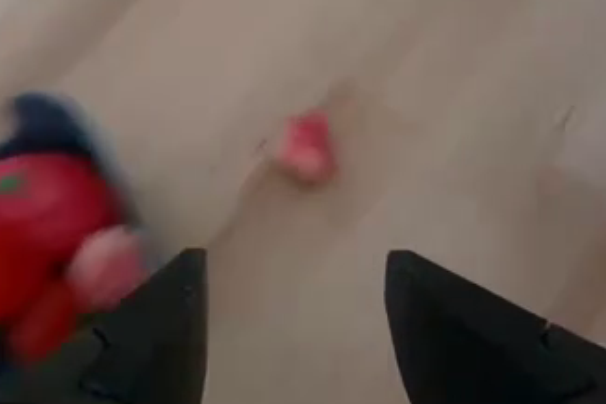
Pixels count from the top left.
<question>Should you shift left or right to be lined up with the big red toy tomato near 43,191?
[1] left [2] right</question>
<answer>[1]</answer>
<question>Quick one: lateral offset from the jaws to the pink ball near 104,275?
[1] 6.2 cm to the left [2] 6.2 cm to the right</question>
<answer>[1]</answer>
